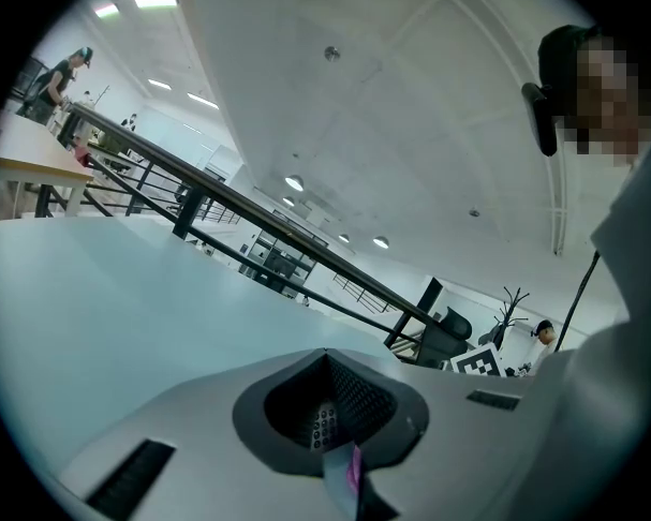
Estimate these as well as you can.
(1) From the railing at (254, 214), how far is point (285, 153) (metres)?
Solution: 4.59 m.
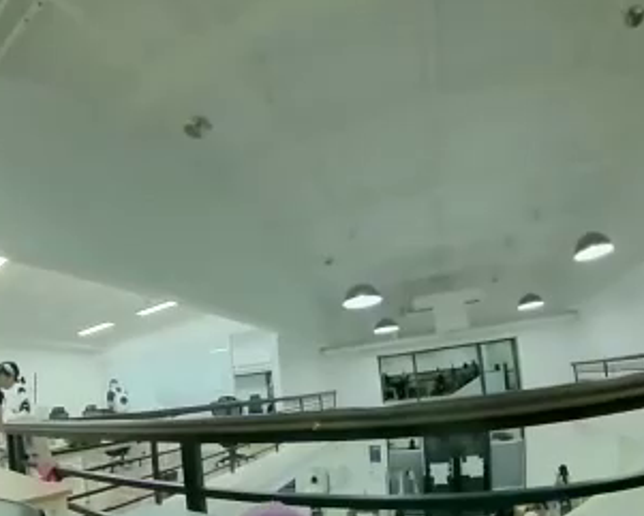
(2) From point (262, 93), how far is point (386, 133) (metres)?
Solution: 1.32 m.
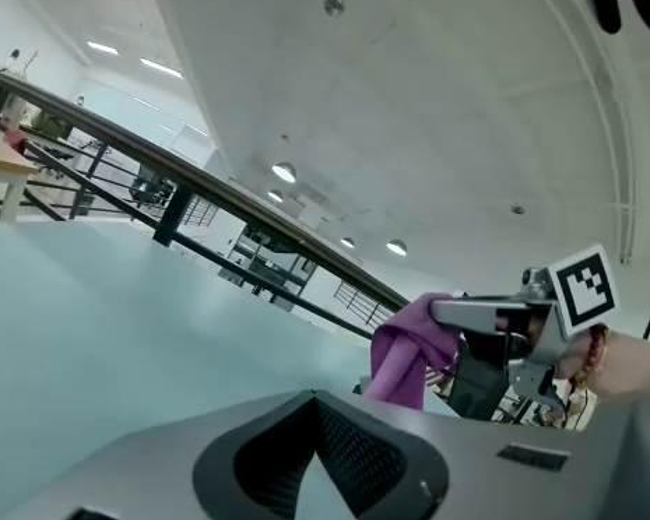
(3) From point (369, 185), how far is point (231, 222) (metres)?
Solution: 4.86 m.
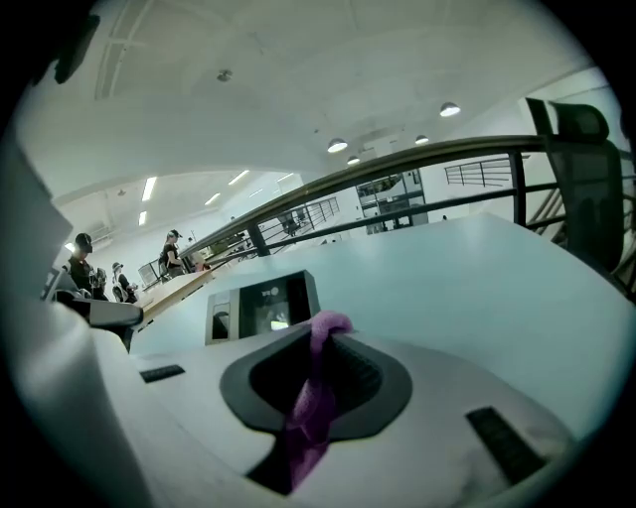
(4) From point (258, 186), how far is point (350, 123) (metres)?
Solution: 3.89 m.
